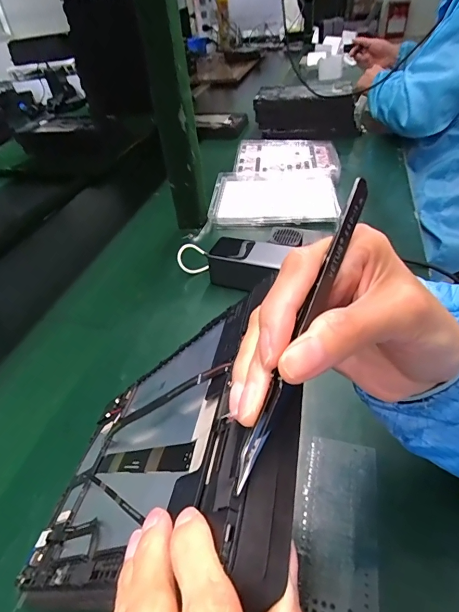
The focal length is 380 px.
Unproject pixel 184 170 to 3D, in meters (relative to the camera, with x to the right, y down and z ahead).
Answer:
(-0.068, -0.205, 0.570)

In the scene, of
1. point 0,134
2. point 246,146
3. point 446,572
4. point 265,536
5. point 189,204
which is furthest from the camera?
point 0,134

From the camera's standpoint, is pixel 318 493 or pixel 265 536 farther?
pixel 318 493

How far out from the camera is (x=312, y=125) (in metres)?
0.94

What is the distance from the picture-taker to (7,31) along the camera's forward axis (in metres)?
2.19

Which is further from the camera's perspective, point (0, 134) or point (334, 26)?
point (334, 26)

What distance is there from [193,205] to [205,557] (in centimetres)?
55.6

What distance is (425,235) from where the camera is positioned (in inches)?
34.65

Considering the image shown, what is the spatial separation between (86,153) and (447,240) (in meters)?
0.92

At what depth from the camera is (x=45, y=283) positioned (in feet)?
3.48

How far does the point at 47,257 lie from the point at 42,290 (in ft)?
0.31

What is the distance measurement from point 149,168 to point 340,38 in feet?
3.38

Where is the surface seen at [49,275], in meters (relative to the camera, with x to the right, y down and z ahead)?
(-0.509, -0.086, 1.064)

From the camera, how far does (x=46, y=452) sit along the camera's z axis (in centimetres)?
35.9

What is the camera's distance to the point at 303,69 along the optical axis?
1.51 metres

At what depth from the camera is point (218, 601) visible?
0.323 feet

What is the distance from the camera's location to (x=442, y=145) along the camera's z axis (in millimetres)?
814

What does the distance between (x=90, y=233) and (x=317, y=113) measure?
0.68 metres

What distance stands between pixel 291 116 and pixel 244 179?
12.64 inches

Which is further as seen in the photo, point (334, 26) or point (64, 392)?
point (334, 26)

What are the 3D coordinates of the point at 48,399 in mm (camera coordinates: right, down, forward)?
(-207, 107, 428)

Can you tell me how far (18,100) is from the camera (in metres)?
1.39

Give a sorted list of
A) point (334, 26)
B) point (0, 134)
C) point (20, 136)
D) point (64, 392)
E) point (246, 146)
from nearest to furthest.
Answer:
point (64, 392) < point (246, 146) < point (20, 136) < point (0, 134) < point (334, 26)
